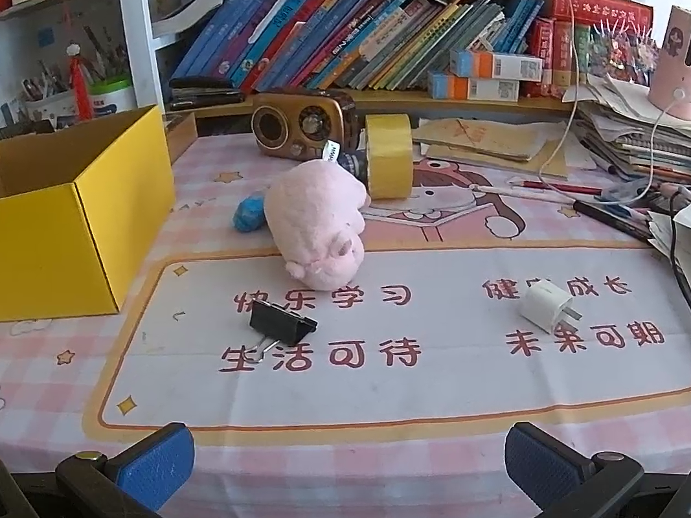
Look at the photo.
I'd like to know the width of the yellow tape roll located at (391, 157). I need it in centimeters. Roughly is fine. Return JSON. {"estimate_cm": 5}
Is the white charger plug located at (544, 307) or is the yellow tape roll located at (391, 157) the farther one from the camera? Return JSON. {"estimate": "yellow tape roll"}
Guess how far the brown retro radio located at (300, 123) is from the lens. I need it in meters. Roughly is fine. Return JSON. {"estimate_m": 0.57}
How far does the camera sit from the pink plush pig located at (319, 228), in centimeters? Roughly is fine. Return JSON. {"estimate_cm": 35}
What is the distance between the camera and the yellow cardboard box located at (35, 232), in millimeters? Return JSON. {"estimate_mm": 315}
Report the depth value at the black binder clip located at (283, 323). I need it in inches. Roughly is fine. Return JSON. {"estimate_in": 13}
